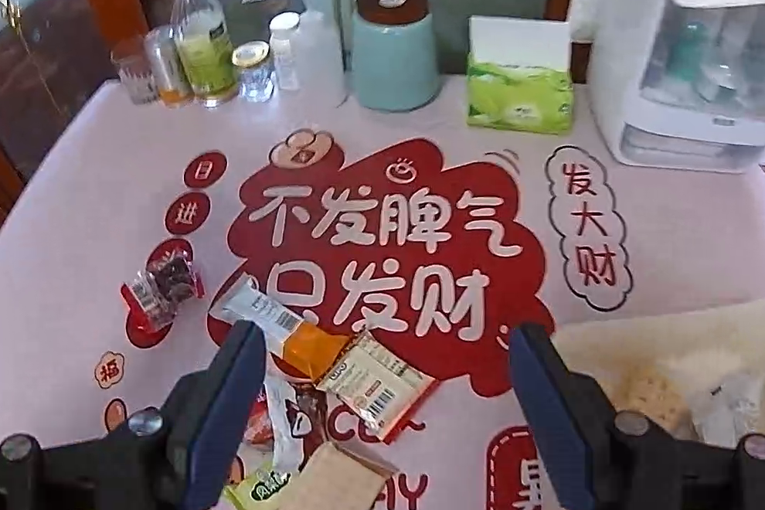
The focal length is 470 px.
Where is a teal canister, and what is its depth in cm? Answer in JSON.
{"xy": [395, 52], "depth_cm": 52.6}
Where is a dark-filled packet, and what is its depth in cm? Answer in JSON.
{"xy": [161, 284], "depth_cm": 42.5}
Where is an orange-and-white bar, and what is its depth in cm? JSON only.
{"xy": [281, 327], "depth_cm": 39.1}
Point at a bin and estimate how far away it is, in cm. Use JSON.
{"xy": [679, 346], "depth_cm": 34.1}
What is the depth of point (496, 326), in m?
0.405
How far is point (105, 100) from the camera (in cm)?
65.9
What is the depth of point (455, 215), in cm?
48.7
